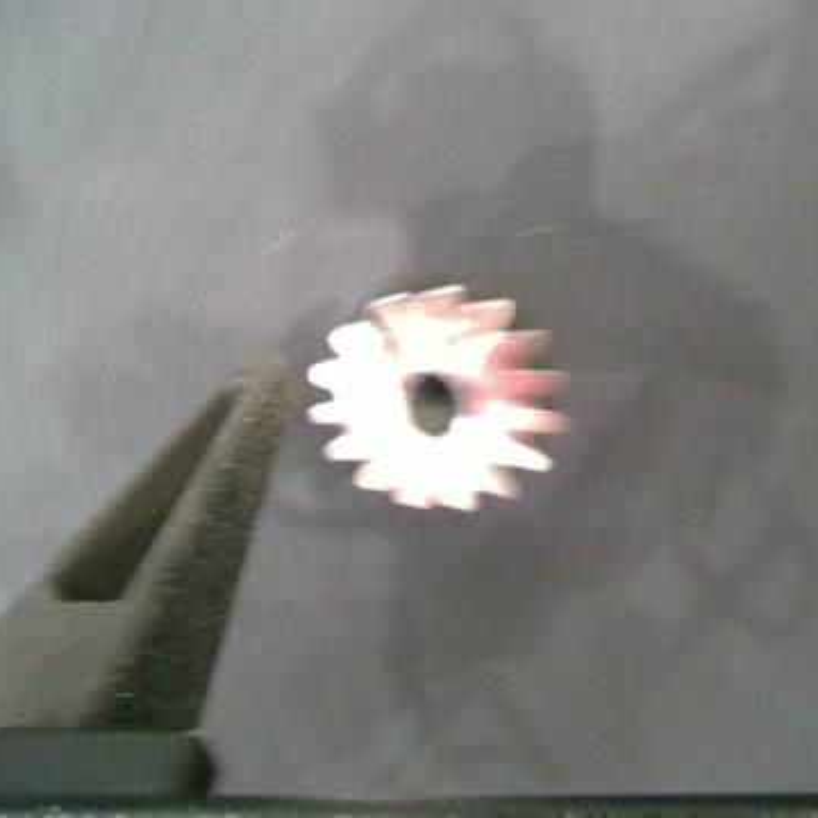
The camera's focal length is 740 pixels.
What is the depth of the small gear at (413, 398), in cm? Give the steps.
Actual span ≈ 4.4 cm
Edges: (332, 398), (541, 398)
Apparent span = 541 - 332 = 209 px
Distance from the camera = focal length · actual span / apparent span = 740 · 4.4 / 209 = 15.6 cm
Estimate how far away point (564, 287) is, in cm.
17.2
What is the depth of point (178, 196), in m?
0.165
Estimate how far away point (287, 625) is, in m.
0.207
